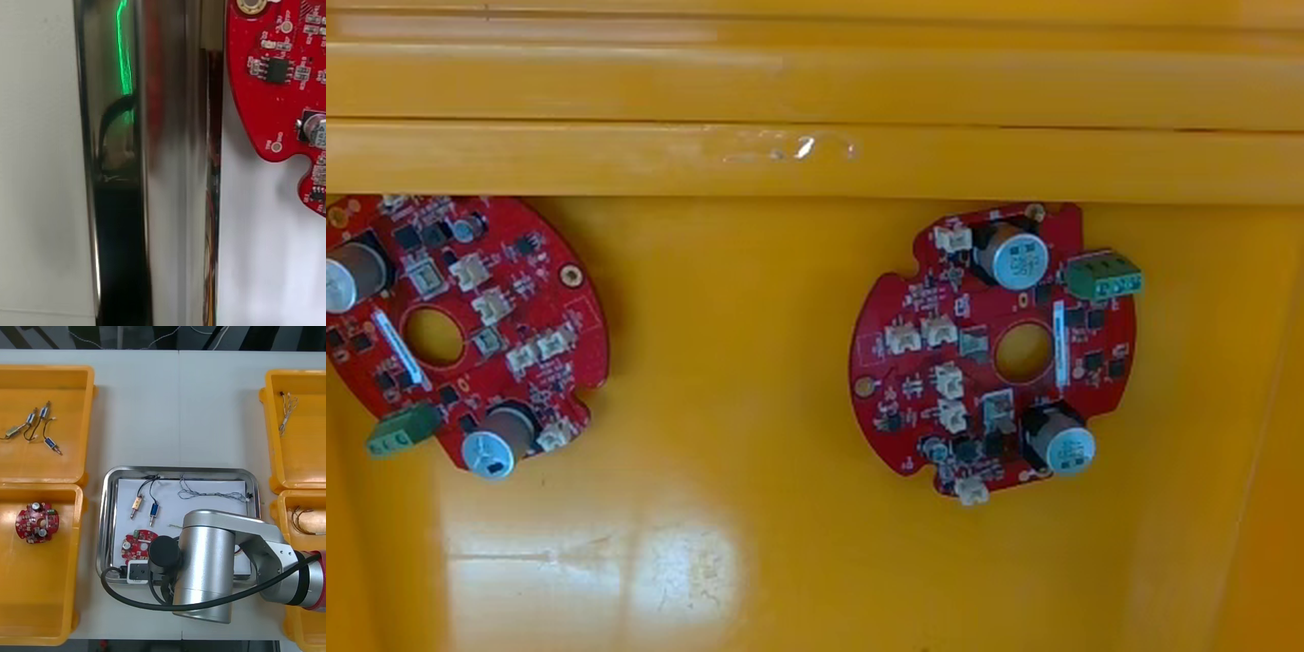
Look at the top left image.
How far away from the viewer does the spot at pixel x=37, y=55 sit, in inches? 4.0 in.
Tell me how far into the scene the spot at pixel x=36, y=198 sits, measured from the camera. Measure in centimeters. 11.7 cm.
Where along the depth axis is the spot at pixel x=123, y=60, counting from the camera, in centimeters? 7.0 cm.
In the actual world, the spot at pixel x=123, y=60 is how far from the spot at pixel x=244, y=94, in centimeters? 2.8 cm.
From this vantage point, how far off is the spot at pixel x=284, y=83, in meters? 0.084 m.
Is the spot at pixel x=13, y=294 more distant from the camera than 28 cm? No.
